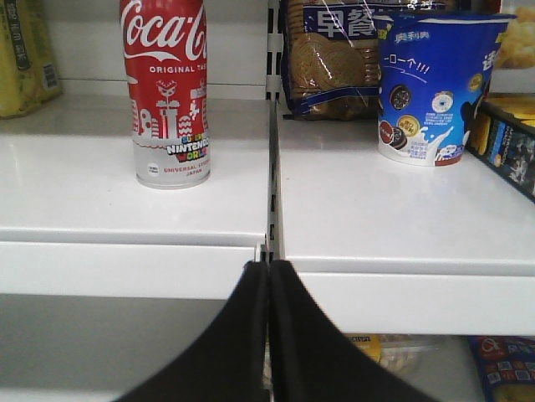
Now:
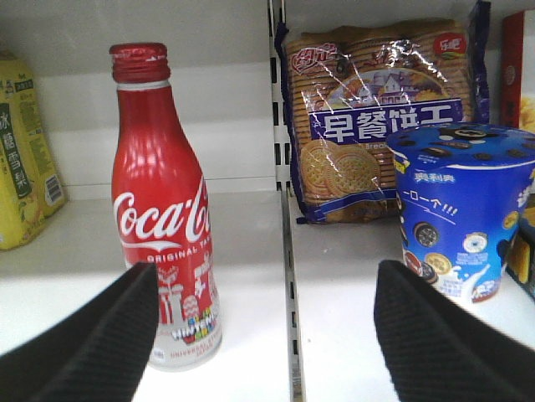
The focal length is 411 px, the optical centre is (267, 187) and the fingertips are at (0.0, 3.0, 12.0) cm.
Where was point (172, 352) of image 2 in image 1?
[165, 167]
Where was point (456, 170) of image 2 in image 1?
[432, 25]
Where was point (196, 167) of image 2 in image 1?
out of view
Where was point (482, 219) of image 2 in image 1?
[451, 77]
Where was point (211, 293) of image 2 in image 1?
[203, 122]
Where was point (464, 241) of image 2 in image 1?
[433, 101]
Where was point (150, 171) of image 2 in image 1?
out of view
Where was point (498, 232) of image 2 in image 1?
[464, 92]
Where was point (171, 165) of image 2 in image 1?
out of view
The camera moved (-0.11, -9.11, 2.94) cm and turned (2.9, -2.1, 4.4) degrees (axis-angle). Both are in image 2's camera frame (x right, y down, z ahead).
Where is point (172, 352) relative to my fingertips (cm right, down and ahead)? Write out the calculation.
Same point in image 1: (165, 167)
Lens distortion: small
With the camera's turn undone = (165, 167) rotated by (-2.9, 2.1, -4.4) degrees = (180, 195)
Parallax in y = 195 - 352 = -157 px
Pixels from centre = 195 - 187 = 8 px
Depth = (focal length · move down - pixels from centre · move ahead) / parallax = (411 · (-9.11) - 8 · 2.94) / (-157) = (-3744.21 - 23.52) / (-157) = -3767.73 / (-157) = 24.0 cm
Right of the camera ≈ -5.4 cm
Down from the camera ≈ 9.5 cm
From the fingertips = (right, down, depth) - fingertips = (-5.4, 9.5, 24.0) - (0.0, 3.0, 12.0) = (-5.4, 6.5, 12.0) cm
Would closing now pinch that exact spot? no
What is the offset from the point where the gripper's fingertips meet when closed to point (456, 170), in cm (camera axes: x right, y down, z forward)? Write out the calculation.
Same point in image 1: (432, 25)
Lens distortion: small
With the camera's turn undone = (432, 25) rotated by (-2.9, 2.1, -4.4) degrees = (434, 34)
Parallax in y = 34 - 170 = -136 px
Pixels from centre = 34 - 187 = -153 px
Depth = (focal length · move down - pixels from centre · move ahead) / parallax = (411 · (-9.11) - (-153) · 2.94) / (-136) = (-3744.21 - (-449.82)) / (-136) = -3294.39 / (-136) = 24.2 cm
Right of the camera = (x - centre x) · depth / focal length = (456 - 267) · 24.2 / 411 = 11.1 cm
Down from the camera = (y - centre y) · depth / focal length = (170 - 187) · 24.2 / 411 = -1.0 cm
From the fingertips = (right, down, depth) - fingertips = (11.1, -1.0, 24.2) - (0.0, 3.0, 12.0) = (11.1, -4.0, 12.2) cm
Would closing now pinch that exact spot? no
